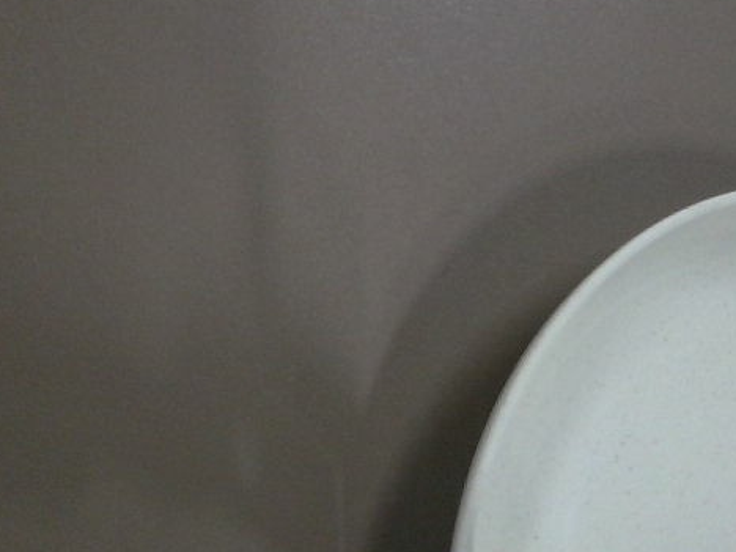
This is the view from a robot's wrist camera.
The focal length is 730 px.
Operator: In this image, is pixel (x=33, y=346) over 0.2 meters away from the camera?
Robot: nope
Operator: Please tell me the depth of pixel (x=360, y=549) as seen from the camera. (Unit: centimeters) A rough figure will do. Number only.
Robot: 17
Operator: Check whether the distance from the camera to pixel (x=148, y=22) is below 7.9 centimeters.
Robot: nope
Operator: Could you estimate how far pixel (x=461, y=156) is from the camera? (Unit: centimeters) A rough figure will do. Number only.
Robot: 18
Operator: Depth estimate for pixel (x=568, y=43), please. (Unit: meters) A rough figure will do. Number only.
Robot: 0.19
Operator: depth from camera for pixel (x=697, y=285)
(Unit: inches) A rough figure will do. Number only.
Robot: 8
